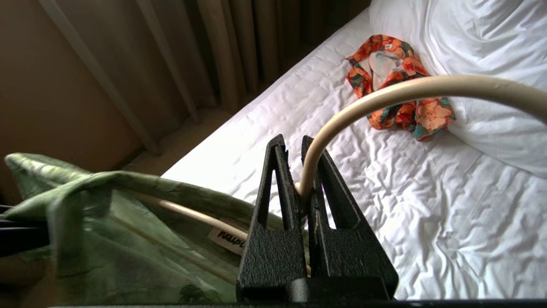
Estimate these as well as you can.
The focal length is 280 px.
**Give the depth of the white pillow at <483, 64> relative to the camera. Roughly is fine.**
About 0.75 meters.

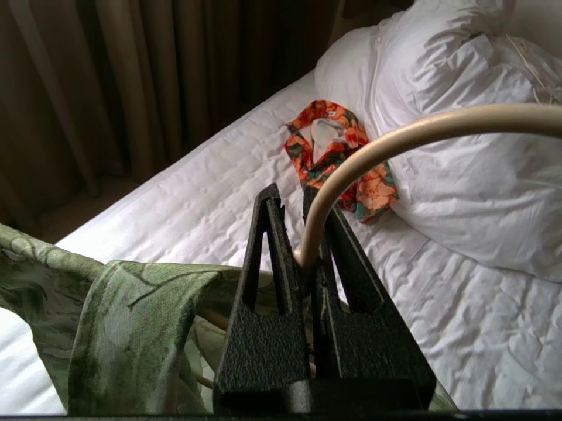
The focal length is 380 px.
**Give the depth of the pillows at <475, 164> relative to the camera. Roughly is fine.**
About 0.90 meters.

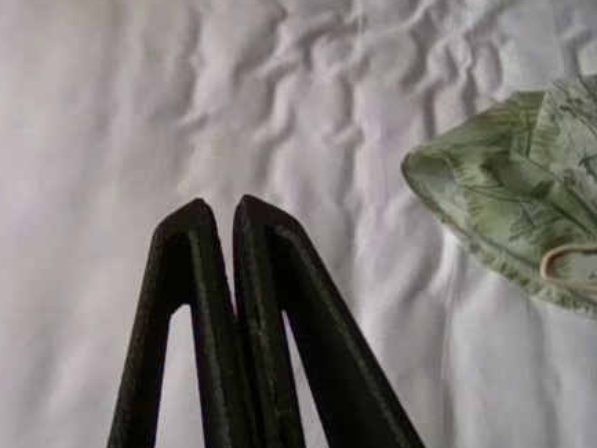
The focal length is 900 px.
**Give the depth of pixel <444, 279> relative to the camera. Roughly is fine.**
About 0.64 meters.

